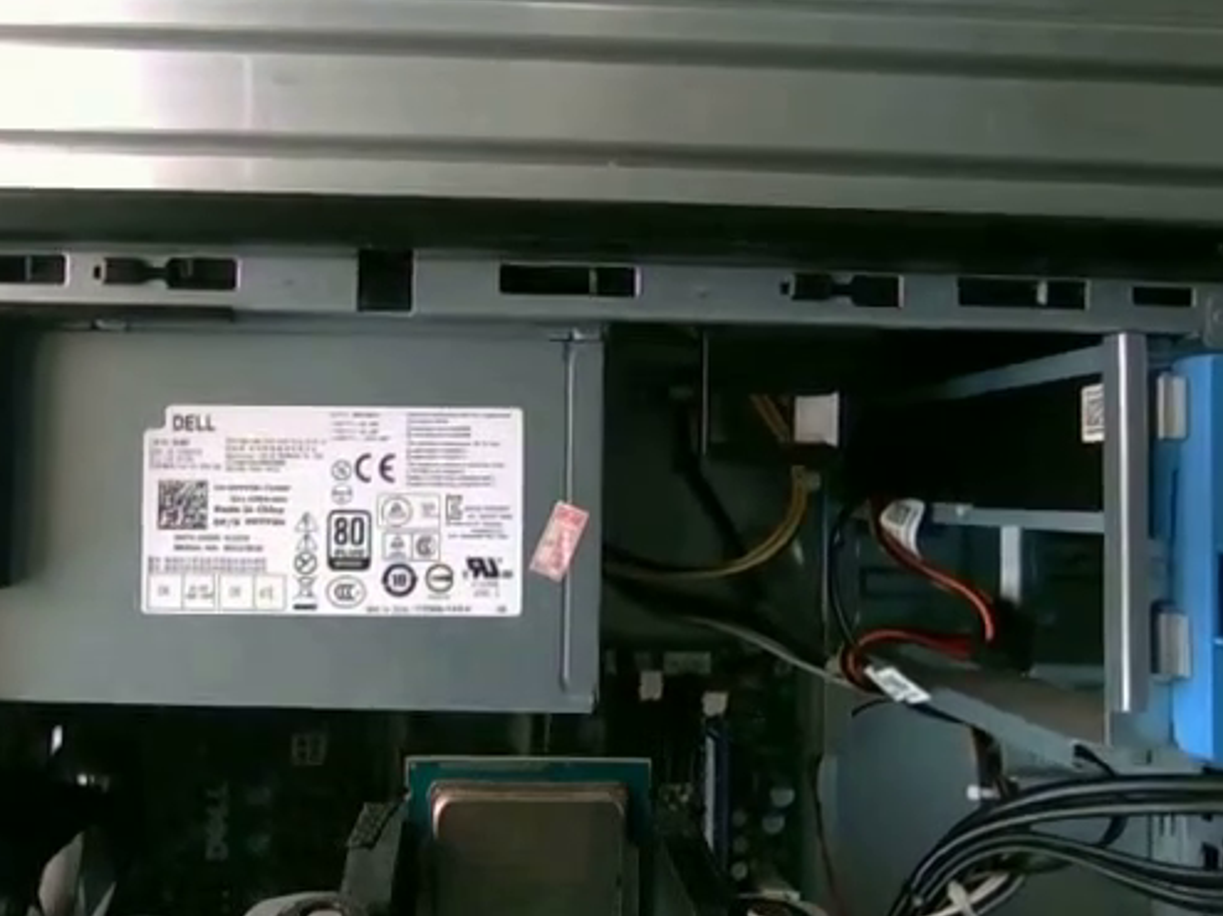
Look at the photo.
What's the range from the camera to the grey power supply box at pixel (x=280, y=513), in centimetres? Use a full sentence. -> The z-distance from the camera to the grey power supply box at pixel (x=280, y=513) is 20.0 centimetres.
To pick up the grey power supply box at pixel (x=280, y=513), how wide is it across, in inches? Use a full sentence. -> The grey power supply box at pixel (x=280, y=513) has a width of 3.1 inches.
